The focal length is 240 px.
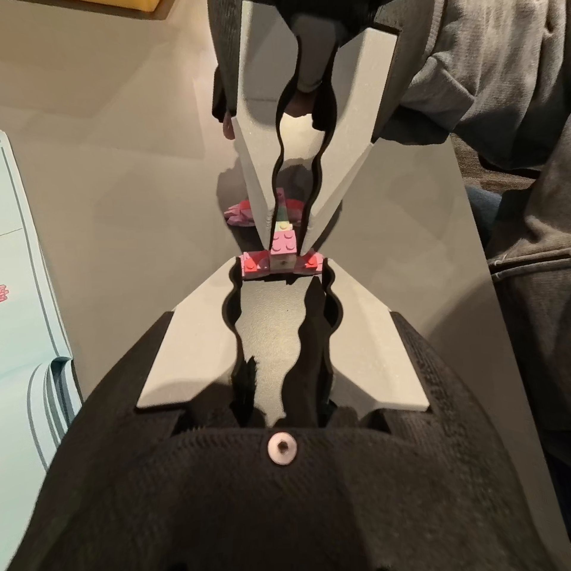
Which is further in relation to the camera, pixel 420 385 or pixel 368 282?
pixel 368 282

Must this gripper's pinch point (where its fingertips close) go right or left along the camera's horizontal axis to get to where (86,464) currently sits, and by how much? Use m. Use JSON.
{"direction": "left", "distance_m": 0.042}

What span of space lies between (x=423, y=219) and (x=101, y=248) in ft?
0.798

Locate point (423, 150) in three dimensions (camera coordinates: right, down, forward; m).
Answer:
(0.132, -0.129, 0.228)

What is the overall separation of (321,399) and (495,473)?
0.321 feet

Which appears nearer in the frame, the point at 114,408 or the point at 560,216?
the point at 114,408

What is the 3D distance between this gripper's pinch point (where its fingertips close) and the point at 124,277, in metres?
0.107

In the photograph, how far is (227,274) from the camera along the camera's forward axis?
0.115 metres

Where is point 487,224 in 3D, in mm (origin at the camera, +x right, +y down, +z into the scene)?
(274, -82, 325)

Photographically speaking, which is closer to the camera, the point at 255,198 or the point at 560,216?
the point at 255,198

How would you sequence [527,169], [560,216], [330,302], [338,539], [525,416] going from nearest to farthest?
[338,539], [330,302], [525,416], [560,216], [527,169]

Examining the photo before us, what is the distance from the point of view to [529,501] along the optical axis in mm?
132

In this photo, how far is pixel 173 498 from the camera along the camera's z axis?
43mm

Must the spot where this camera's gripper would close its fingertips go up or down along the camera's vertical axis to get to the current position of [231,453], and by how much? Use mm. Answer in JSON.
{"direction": "down", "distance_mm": 50}

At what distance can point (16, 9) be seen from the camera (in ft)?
0.823

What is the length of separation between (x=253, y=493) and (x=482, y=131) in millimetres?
350

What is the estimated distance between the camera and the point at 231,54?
0.101 metres

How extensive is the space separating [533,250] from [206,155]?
26.6 cm

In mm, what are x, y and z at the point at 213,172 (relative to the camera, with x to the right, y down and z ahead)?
(-58, -92, 196)

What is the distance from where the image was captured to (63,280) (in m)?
0.153

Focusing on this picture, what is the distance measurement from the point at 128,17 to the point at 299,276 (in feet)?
1.161

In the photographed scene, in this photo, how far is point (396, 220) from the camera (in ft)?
0.640

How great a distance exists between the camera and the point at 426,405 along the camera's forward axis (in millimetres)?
62

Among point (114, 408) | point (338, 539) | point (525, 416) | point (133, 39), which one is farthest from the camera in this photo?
point (133, 39)

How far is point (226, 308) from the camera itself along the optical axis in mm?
95

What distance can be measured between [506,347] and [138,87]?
373 millimetres

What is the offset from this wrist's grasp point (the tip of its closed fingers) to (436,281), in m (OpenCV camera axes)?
(0.111, 0.012, 0.025)
